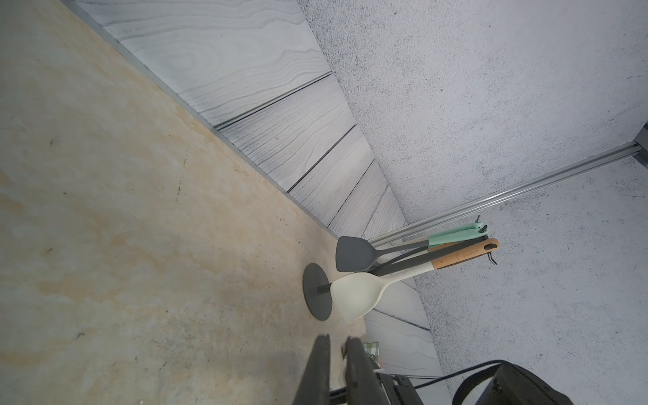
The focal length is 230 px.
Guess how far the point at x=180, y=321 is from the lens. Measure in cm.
27.6
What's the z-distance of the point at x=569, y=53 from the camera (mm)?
454
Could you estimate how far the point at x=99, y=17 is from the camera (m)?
0.300
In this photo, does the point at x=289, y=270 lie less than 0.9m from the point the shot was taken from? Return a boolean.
true
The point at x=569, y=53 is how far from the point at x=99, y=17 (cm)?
79.8
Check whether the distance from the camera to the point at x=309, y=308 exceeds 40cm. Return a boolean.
true
